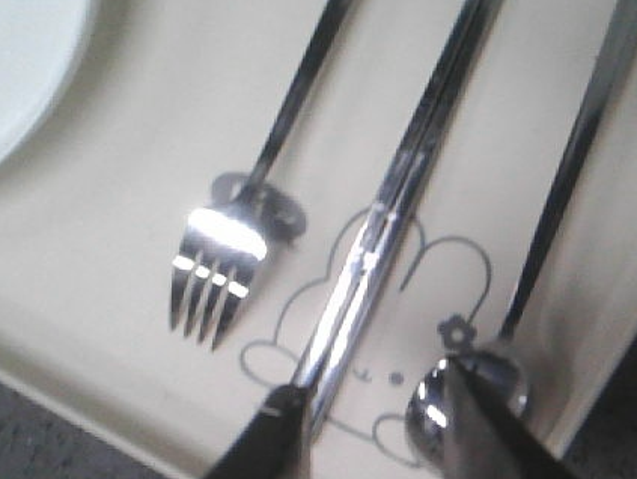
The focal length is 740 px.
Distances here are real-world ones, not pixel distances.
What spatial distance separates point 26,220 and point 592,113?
17.8 cm

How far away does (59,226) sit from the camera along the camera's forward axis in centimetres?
24.4

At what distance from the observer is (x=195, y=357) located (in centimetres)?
23.9

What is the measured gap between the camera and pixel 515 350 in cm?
21.6

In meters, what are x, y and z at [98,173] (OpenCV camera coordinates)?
(-0.069, -0.021, 0.240)

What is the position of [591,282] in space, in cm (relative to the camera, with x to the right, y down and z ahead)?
(8.0, 1.3, 21.2)

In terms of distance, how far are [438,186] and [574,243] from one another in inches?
1.69

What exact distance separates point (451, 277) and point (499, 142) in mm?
43

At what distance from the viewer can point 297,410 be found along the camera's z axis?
10.2 cm

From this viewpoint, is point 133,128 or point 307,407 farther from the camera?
point 133,128

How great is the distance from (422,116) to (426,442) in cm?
9.8

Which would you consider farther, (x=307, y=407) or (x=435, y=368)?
(x=435, y=368)

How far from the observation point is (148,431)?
0.796 ft

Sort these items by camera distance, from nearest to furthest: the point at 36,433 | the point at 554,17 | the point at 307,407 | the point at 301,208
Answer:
the point at 307,407
the point at 554,17
the point at 301,208
the point at 36,433

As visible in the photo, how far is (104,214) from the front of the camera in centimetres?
24.1

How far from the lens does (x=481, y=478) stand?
0.293 feet

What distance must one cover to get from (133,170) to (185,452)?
9.1 cm

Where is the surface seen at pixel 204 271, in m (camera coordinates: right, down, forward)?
(-0.035, 0.010, 0.231)

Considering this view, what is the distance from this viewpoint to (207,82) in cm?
23.0

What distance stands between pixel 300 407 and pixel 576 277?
0.134 m

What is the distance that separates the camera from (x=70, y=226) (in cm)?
24.3

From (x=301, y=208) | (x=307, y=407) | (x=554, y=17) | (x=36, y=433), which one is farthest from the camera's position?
(x=36, y=433)
